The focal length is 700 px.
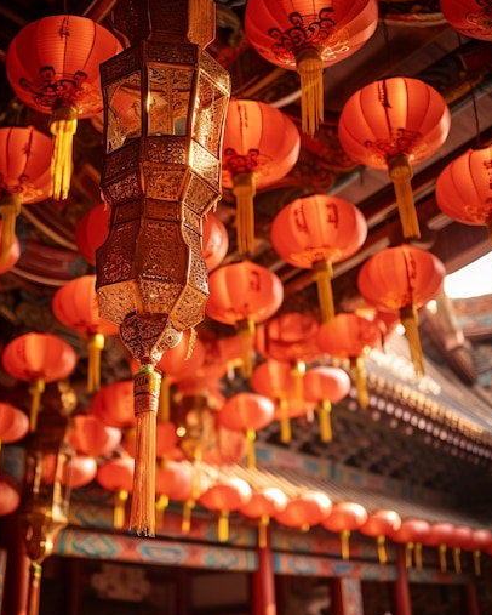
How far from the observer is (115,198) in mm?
2477

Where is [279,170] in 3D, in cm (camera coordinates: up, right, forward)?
(79, 19, 403)

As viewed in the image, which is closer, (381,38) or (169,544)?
(381,38)

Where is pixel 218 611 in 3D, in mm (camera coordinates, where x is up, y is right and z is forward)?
(-5030, -454, 11684)

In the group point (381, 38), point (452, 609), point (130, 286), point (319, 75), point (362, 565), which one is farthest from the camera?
point (452, 609)

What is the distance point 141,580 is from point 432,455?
554cm

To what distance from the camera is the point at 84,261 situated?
6926 millimetres

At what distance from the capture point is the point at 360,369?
19.5 ft

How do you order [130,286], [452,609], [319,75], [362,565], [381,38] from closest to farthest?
[130,286] < [319,75] < [381,38] < [362,565] < [452,609]

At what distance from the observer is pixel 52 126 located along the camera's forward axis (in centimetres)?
332

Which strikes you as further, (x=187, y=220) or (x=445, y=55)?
(x=445, y=55)

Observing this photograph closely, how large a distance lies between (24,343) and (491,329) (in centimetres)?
1226

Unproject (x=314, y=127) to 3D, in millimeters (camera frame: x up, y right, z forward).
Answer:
(825, 315, 3209)

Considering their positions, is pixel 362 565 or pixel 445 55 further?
pixel 362 565

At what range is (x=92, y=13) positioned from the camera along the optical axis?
13.7 feet

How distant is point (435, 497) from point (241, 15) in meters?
11.4

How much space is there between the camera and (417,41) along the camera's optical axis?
5098mm

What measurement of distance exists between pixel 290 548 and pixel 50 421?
14.8ft

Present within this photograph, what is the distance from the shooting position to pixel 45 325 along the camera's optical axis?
7.52m

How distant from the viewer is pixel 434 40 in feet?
16.6

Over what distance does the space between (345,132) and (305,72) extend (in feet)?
2.22

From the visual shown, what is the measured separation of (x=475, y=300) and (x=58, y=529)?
12354 mm

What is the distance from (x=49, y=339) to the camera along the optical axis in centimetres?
601
